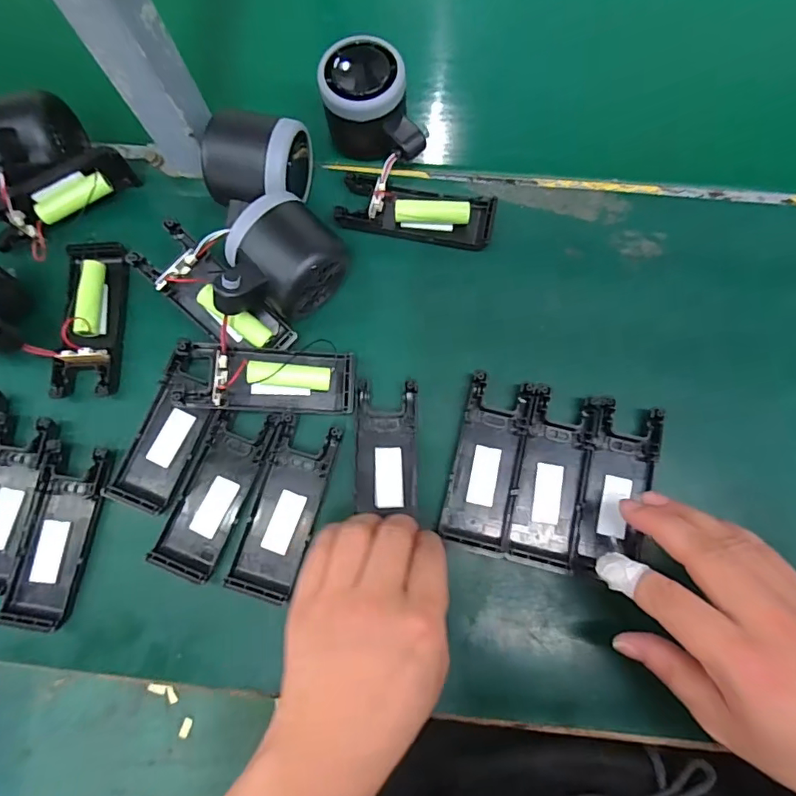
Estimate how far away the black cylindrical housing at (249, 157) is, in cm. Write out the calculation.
Edges: (200, 157), (313, 157)
Actual span ≈ 7.1 cm
Span in pixels = 313 − 200 = 113 px
Focal length ≈ 500 px
Distance from the camera = focal length × actual span / span in pixels = 500 × 7.1 / 113 = 31.4 cm
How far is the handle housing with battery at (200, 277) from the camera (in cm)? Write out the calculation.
Edges: (163, 222), (289, 348)
Actual span ≈ 11.0 cm
Span in pixels = √((289 − 163)² + (348 − 222)²) = 178 px
Distance from the camera = focal length × actual span / span in pixels = 500 × 11.0 / 178 = 30.9 cm
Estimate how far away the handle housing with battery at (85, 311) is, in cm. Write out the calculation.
Edges: (112, 242), (96, 393)
Actual span ≈ 9.9 cm
Span in pixels = √((112 − 96)² + (393 − 242)²) = 152 px
Distance from the camera = focal length × actual span / span in pixels = 500 × 9.9 / 152 = 32.6 cm
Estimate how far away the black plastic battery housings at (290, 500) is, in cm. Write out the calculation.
Edges: (334, 426), (270, 600)
Actual span ≈ 10.9 cm
Span in pixels = √((334 − 270)² + (600 − 426)²) = 185 px
Distance from the camera = focal length × actual span / span in pixels = 500 × 10.9 / 185 = 29.5 cm
